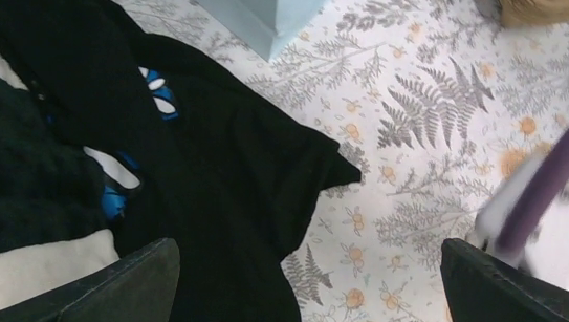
From the look of it, pixel (308, 283) is 438 mm from the camera.
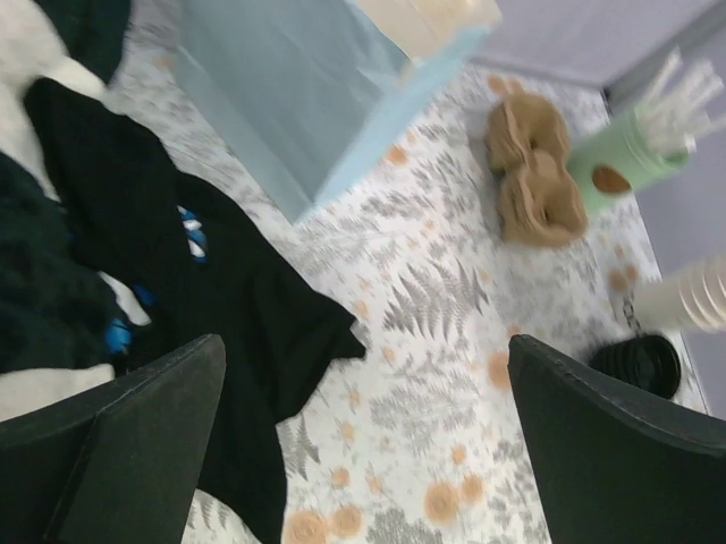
From the look of it, pixel (708, 203) is 786 mm from the camera.
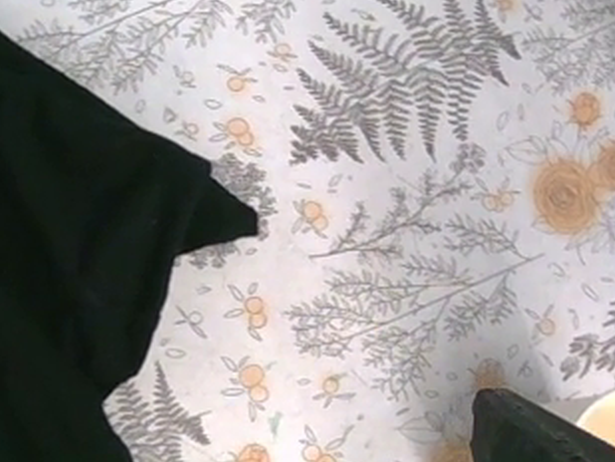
From the look of it, pixel (458, 184) is 496 mm from the camera.
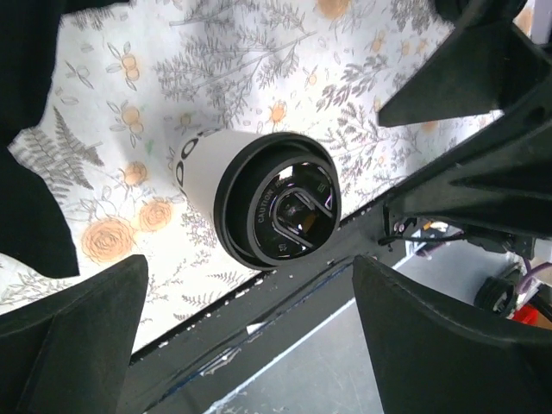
From the look of it, pixel (419, 294) is 100 mm from the camera.
